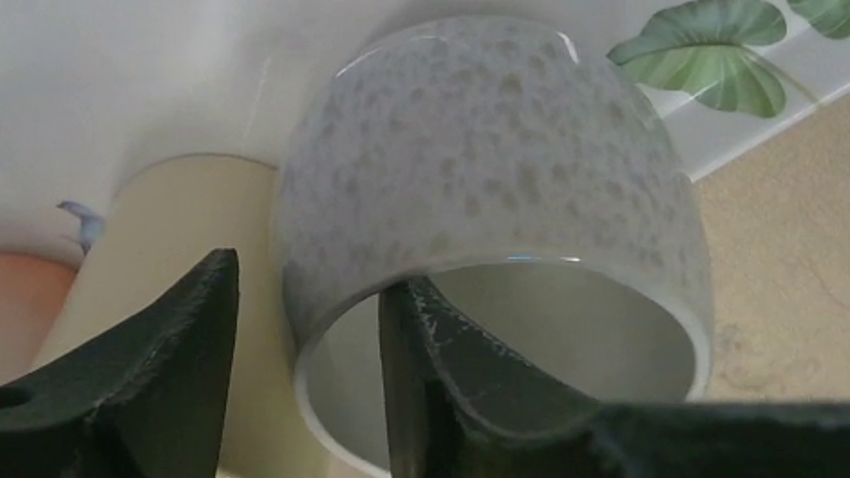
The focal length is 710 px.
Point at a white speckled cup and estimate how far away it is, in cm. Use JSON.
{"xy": [480, 154], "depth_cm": 12.1}
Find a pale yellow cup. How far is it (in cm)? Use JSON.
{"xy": [190, 205], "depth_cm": 19.8}
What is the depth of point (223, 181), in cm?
20.6
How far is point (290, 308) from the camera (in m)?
0.14
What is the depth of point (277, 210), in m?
0.15
